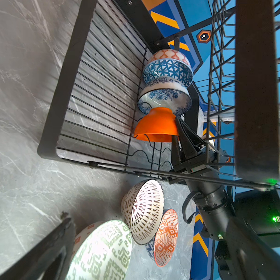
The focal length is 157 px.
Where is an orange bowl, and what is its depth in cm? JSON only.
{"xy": [154, 125], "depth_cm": 28.0}
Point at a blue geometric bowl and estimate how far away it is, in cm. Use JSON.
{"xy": [167, 70], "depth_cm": 32.7}
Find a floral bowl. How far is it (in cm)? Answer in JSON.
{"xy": [163, 96], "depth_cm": 34.4}
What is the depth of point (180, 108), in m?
0.366
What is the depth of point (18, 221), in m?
0.190
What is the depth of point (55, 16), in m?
0.226
